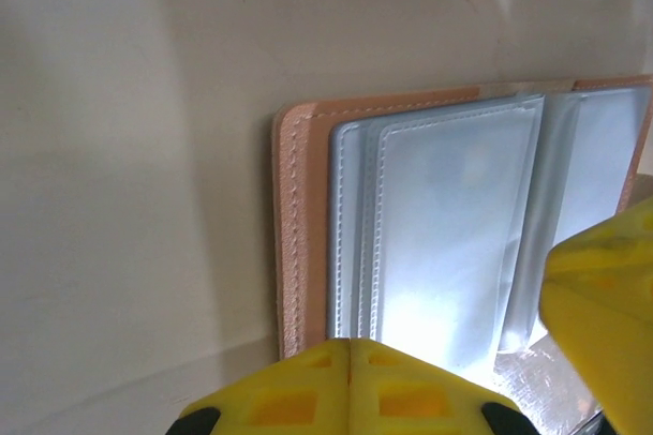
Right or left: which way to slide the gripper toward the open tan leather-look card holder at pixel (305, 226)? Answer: My answer: left.
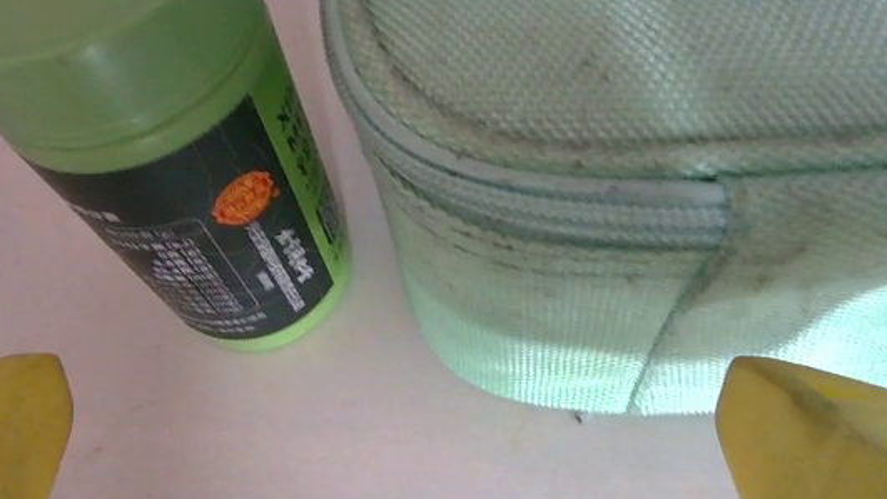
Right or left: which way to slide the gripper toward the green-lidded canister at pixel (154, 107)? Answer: My answer: left.
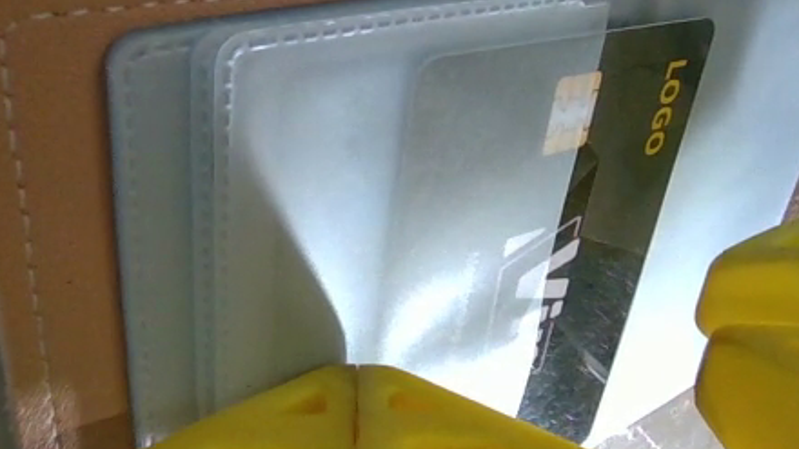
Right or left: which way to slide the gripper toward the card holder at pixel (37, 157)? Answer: My answer: left.
